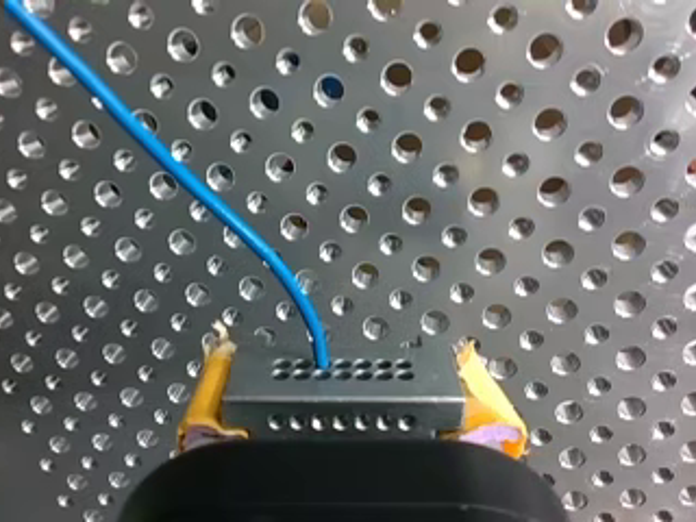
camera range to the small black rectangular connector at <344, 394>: 10.9 cm
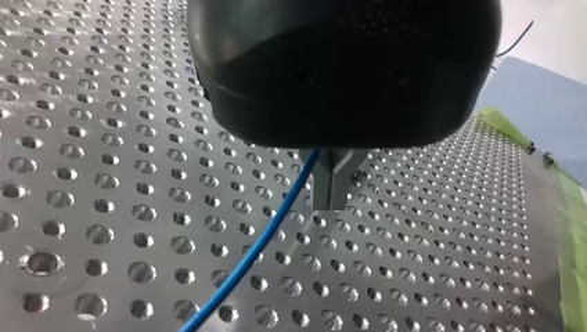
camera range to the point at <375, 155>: 31.4 cm
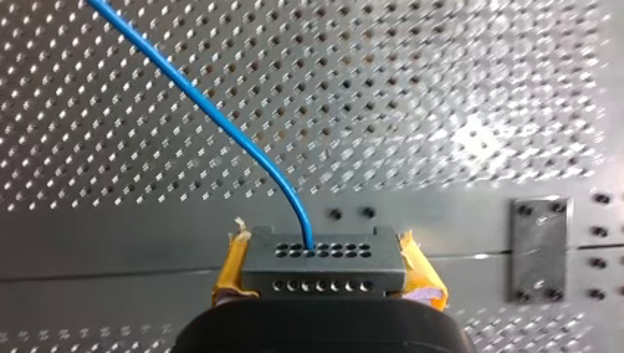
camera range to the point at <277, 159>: 40.1 cm
